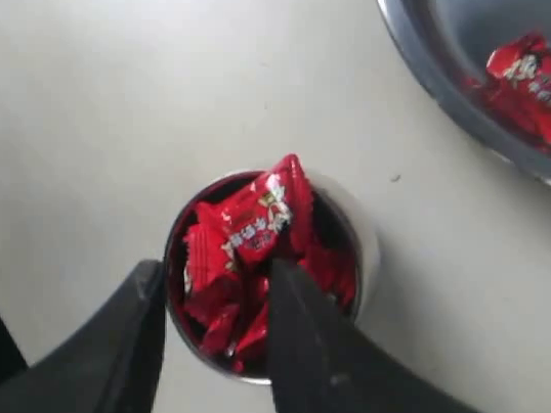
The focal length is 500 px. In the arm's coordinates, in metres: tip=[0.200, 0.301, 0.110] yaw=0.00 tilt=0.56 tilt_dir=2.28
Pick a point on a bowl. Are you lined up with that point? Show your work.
Bowl: pixel (329, 218)
Going straight down, the gripper lands at: (262, 273)
Error right in the picture: about 0.019 m
Error up in the picture: about 0.018 m
Picture right, in the arm's axes = (cos(yaw), sin(yaw)) = (cos(0.00), sin(0.00)) = (1.000, 0.000)
Picture up, in the arm's axes = (-sin(yaw), cos(yaw)) = (0.000, 1.000)
Move = error right * picture right + error up * picture up = 0.019 * (1.000, 0.000) + 0.018 * (0.000, 1.000) = (0.019, 0.018) m
Target = tip + move = (0.200, 0.301) + (0.019, 0.018) = (0.219, 0.319) m
Distance to move = sqrt(0.019^2 + 0.018^2) = 0.026 m
Lined up (within 0.02 m)? 0.026 >= 0.02, so no
